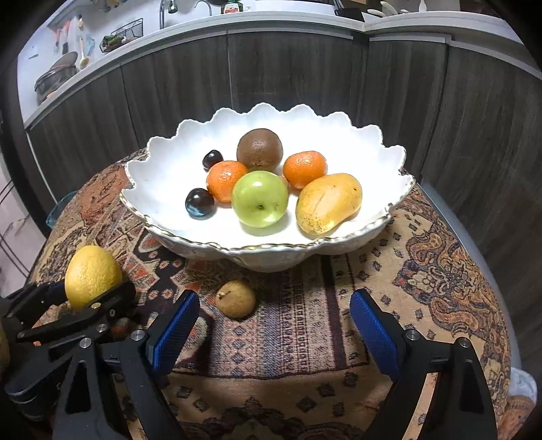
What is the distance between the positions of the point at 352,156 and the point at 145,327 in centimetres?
27.6

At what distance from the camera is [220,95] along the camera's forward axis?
56.3cm

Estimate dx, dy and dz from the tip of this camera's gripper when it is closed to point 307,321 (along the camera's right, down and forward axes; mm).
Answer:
(21, 24, 3)

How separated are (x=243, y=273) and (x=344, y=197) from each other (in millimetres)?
102

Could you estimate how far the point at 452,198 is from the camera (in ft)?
0.913

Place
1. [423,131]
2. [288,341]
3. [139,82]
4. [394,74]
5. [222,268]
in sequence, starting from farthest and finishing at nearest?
[139,82], [394,74], [423,131], [222,268], [288,341]

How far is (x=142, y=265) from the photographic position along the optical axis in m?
0.163

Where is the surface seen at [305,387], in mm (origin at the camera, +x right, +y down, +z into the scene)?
(19, 93, 100)

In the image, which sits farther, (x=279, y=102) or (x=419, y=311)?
(x=279, y=102)

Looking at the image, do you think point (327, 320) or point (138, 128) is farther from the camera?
point (138, 128)

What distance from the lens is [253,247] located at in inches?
3.62

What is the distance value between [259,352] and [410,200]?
242mm

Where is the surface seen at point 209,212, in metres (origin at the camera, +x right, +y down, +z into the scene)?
(-0.062, -0.020, 0.192)

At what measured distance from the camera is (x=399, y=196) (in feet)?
0.424

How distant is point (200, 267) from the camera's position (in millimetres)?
165

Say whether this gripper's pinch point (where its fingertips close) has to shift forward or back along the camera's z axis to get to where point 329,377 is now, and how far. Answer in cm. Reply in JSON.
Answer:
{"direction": "back", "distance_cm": 2.6}

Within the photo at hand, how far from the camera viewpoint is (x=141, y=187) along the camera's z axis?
6.44 inches

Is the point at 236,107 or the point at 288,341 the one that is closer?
the point at 288,341

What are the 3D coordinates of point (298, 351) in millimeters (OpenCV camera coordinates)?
(16, 76, 118)

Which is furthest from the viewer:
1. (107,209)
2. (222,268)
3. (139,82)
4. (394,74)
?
(139,82)

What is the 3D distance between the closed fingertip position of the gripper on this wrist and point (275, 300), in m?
0.020

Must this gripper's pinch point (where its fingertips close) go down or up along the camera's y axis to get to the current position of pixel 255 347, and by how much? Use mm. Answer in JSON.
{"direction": "down", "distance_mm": 38}

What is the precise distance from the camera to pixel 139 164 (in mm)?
178

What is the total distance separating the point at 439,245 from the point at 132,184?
1.015 feet

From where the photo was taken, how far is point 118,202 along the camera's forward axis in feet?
0.752

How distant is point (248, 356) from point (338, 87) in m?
0.748

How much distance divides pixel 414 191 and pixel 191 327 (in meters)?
0.292
